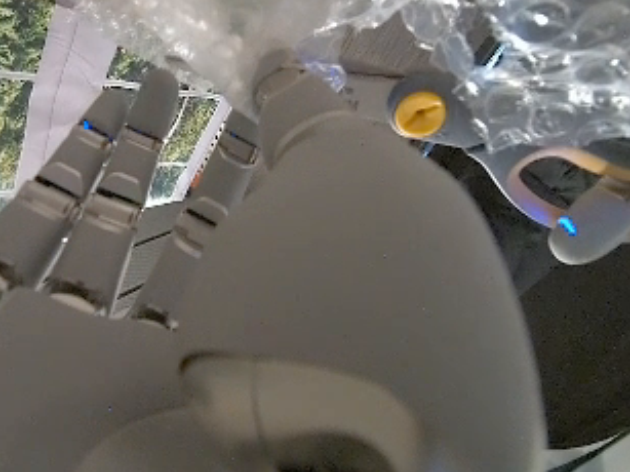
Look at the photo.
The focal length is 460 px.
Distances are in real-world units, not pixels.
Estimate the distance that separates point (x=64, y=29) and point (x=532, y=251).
About 135 cm
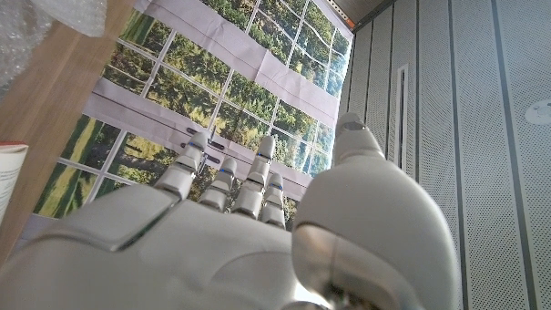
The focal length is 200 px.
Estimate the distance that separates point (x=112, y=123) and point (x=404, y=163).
About 154 cm
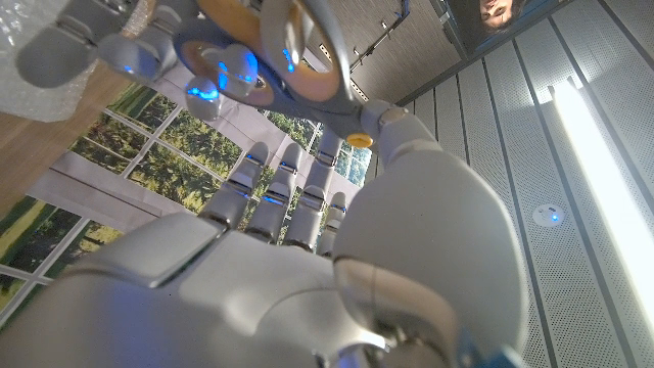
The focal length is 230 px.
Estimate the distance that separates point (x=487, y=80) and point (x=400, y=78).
About 69 cm
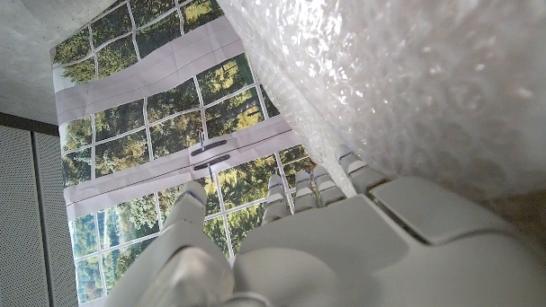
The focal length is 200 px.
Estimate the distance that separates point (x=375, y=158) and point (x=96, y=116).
About 91 cm
